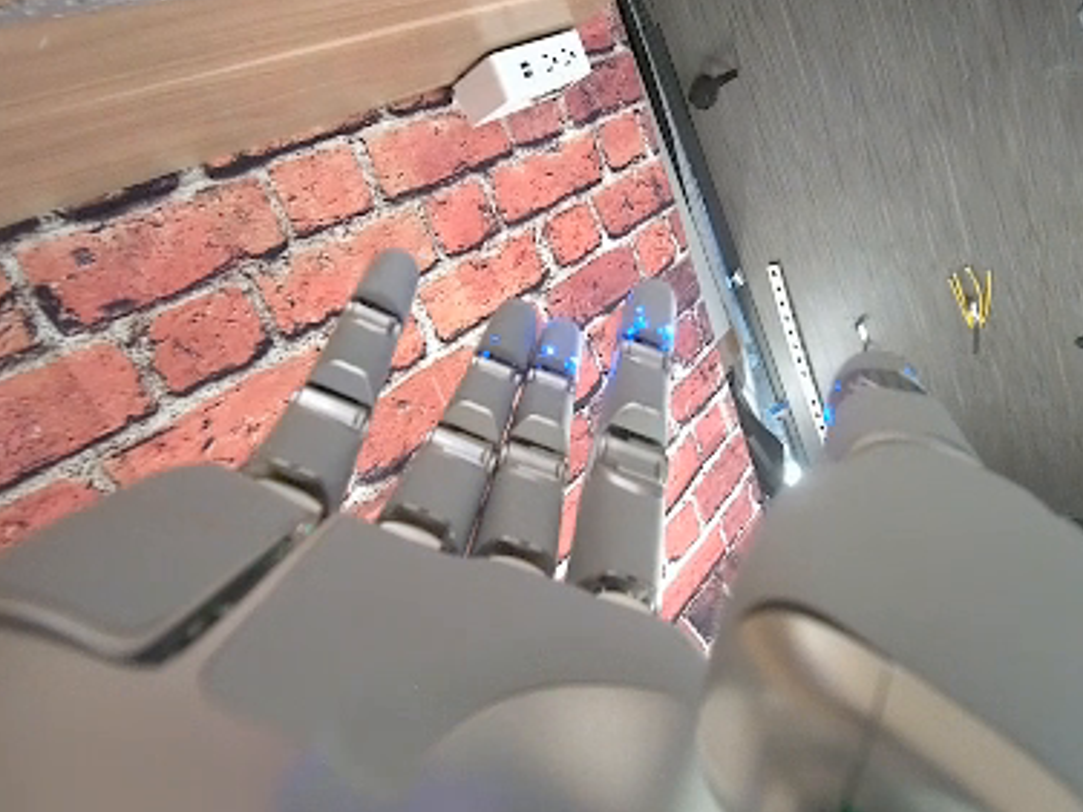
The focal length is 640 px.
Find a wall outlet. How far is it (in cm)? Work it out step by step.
Location: (531, 70)
Edges: (453, 104), (582, 48)
Size in pixels = sqrt((582 - 453)**2 + (104 - 48)**2) = 141 px
Physical size ~ 15.3 cm
Depth = focal length * physical size / size in pixels = 640 * 15.3 / 141 = 69.4 cm
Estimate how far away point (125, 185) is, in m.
0.47
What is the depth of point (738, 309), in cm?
217.2
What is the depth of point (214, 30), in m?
0.32
